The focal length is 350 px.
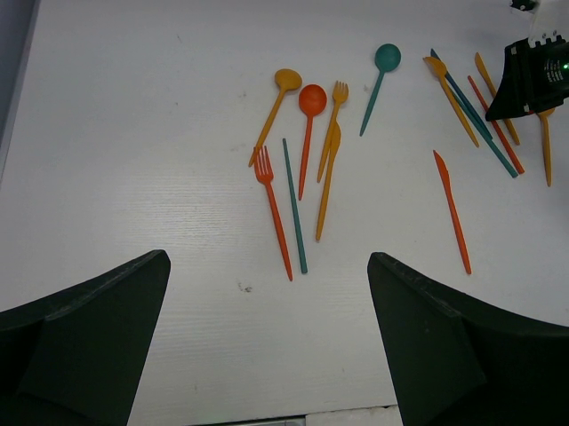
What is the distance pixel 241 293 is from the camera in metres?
0.41

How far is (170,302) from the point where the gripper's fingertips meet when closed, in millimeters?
278

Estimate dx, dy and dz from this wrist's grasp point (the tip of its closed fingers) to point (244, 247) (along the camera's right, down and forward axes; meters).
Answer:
(-0.039, 0.017, 0.273)

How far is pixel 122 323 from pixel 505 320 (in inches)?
4.07

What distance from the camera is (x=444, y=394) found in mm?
81

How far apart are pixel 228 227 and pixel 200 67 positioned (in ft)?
0.80

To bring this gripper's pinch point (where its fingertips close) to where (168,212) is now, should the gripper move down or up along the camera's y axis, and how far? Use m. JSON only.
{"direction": "up", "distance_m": 0.025}

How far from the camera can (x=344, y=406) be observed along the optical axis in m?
0.38

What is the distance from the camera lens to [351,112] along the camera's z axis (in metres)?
0.51

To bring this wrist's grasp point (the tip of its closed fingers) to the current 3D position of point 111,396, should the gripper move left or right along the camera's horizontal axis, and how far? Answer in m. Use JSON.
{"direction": "left", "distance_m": 0.044}

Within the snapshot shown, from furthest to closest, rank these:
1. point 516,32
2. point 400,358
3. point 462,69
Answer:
point 516,32 > point 462,69 > point 400,358

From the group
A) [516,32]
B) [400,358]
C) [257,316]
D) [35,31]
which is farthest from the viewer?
[516,32]

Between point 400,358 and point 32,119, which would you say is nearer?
point 400,358

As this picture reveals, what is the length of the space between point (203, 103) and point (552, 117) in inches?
22.62

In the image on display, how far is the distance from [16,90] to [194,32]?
0.25m

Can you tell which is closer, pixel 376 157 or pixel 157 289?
pixel 157 289

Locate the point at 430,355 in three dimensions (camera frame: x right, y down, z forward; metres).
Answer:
(0.039, 0.035, 0.089)

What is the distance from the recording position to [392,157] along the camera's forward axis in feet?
1.64

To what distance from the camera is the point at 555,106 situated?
0.47m

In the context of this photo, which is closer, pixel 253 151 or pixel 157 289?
pixel 157 289

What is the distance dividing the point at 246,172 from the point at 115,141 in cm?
17.1

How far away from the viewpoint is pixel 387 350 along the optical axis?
4.97 inches

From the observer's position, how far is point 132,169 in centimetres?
43.0

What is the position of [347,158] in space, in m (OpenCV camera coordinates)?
(0.093, -0.085, 0.487)

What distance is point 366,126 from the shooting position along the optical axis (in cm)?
51.0

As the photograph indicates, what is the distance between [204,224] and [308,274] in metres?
0.14

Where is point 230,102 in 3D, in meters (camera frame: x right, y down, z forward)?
(-0.070, -0.163, 0.483)
